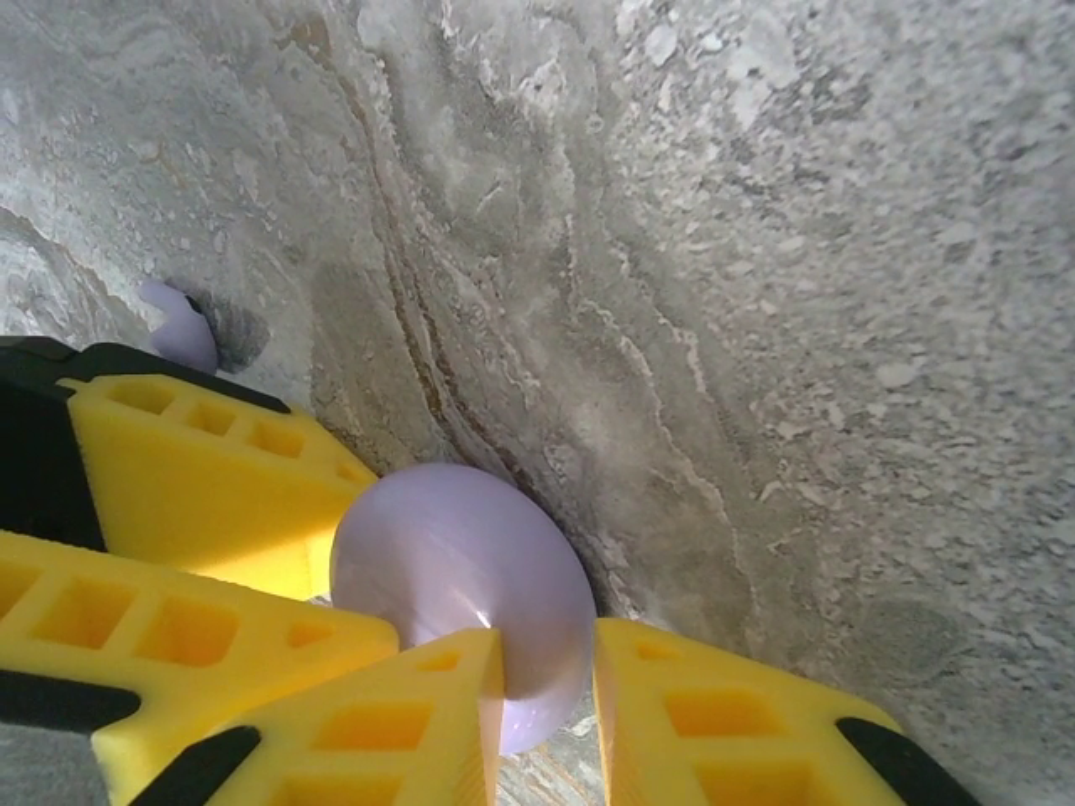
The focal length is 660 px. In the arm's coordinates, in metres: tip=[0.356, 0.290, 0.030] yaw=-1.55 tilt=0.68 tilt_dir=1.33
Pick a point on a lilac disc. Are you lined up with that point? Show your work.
Lilac disc: pixel (442, 549)
Going straight down, the gripper lands at: (548, 650)
Error right in the image ~ -0.017 m
Error up in the image ~ 0.012 m
Image right, in the arm's axes = (cos(yaw), sin(yaw)) = (cos(-1.55), sin(-1.55)) = (0.021, -1.000)
Image up, in the arm's axes = (-sin(yaw), cos(yaw)) = (1.000, 0.021)
Move = error right * image right + error up * image up = -0.017 * (0.021, -1.000) + 0.012 * (1.000, 0.021) = (0.012, 0.017) m
Goal = tip + move = (0.356, 0.290) + (0.012, 0.017) = (0.368, 0.307) m
Distance to move = sqrt(0.012**2 + 0.017**2) = 0.021 m
Lined up (within 0.02 m)? 0.021 >= 0.02, so no
